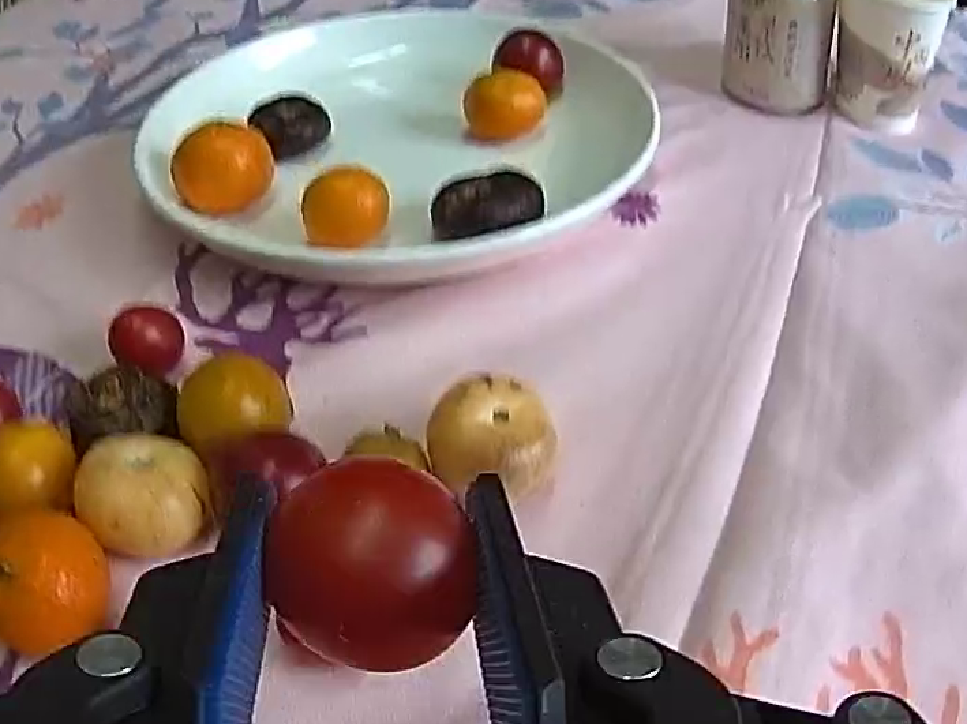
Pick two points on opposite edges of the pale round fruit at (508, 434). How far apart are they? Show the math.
Real span ≈ 3.9 cm
Opposite edges: (426, 430), (555, 437)
Apparent span = sqrt((555 - 426)^2 + (437 - 430)^2) = 129 px
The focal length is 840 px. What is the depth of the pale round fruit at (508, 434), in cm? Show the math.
Depth = focal length * real span / apparent span = 840 * 3.9 / 129 = 25.4 cm
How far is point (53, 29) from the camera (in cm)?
65.5
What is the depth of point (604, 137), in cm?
39.7
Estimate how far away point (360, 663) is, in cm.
10.7
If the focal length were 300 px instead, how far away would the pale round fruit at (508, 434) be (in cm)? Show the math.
Depth = focal length * real span / apparent span = 300 * 3.9 / 129 = 9.1 cm
